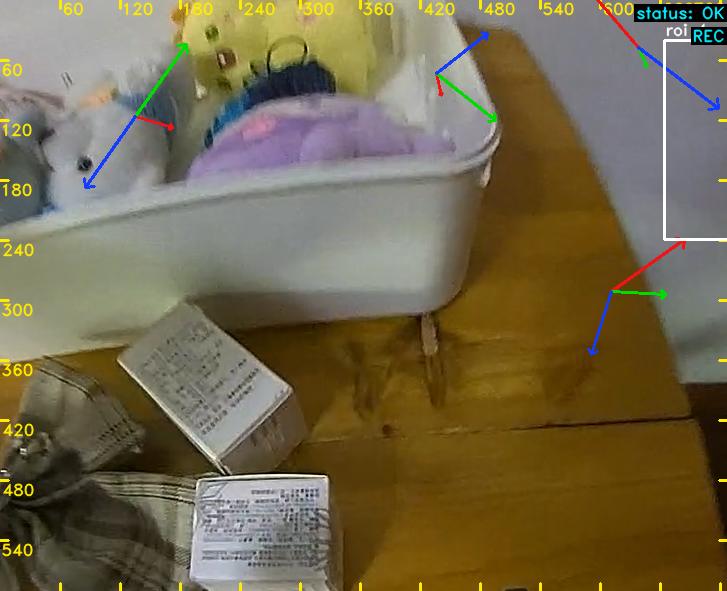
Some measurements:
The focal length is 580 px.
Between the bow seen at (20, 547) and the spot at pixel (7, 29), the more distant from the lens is the spot at pixel (7, 29).
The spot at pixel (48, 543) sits seventeen centimetres from the camera.
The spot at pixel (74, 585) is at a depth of sixteen centimetres.
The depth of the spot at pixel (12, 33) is thirty-four centimetres.
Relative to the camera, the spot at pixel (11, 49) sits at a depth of thirty-four centimetres.
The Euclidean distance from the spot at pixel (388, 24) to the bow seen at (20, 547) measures thirty-seven centimetres.
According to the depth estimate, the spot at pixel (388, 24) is thirty-six centimetres from the camera.
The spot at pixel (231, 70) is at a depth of thirty-two centimetres.
